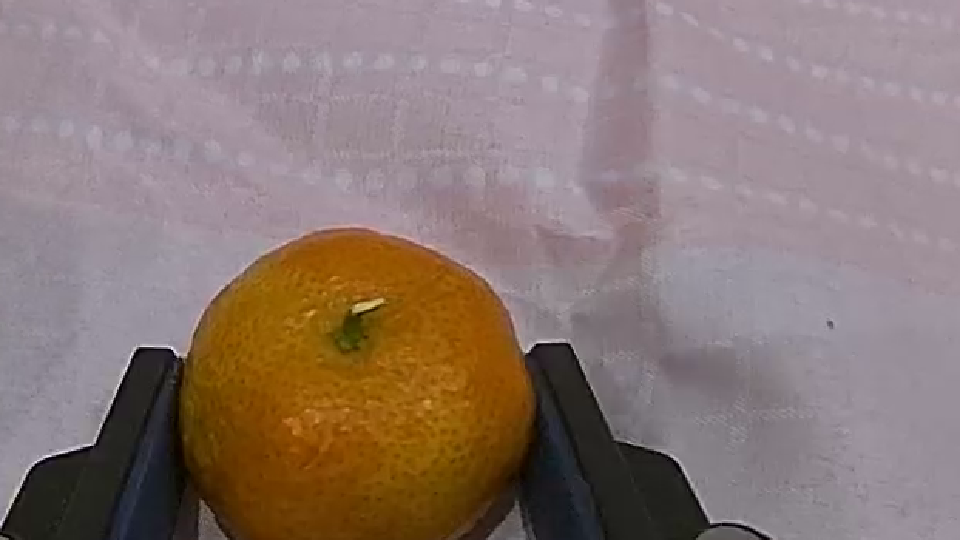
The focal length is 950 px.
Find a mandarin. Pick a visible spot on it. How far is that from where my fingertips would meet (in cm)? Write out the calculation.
Where the fingertips would meet: pixel (354, 397), depth ≈ 12.9 cm
Mandarin: pixel (357, 398), depth ≈ 9.4 cm
Ahead = object depth - fingertip depth = 9.4 - 12.9 = -3.5 cm
Right of the fingertips ≈ 0.0 cm
Down from the fingertips ≈ -1.0 cm
Straight-line distance = sqrt(ahead^2 + right^2 + down^2) = sqrt((-3.5)^2 + 0.0^2 + (-1.0)^2) = 3.6 cm
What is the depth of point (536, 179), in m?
0.141
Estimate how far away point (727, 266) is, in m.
0.125
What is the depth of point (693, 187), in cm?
13.7
